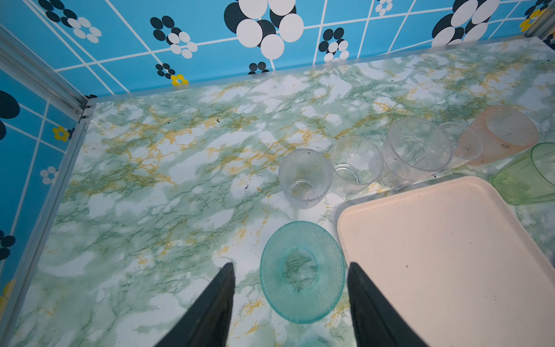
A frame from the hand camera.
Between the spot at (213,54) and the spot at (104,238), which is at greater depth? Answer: the spot at (213,54)
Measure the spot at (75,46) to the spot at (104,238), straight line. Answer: 35.3 centimetres
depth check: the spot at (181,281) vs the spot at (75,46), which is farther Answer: the spot at (75,46)
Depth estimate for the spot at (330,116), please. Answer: 40.7 centimetres
